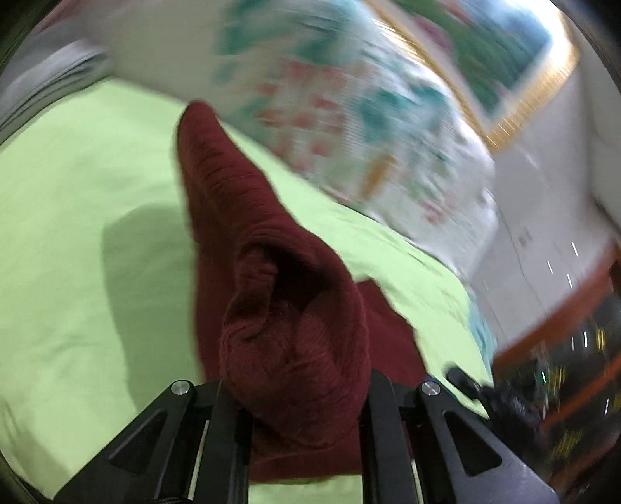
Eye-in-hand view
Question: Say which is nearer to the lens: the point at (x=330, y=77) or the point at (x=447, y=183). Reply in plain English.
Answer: The point at (x=330, y=77) is closer to the camera.

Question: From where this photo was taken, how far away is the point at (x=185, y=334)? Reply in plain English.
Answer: The depth is 18.7 centimetres.

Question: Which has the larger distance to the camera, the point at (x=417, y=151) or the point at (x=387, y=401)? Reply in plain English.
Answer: It would be the point at (x=417, y=151).

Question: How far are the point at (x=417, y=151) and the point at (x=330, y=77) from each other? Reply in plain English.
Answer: About 28.5 centimetres.

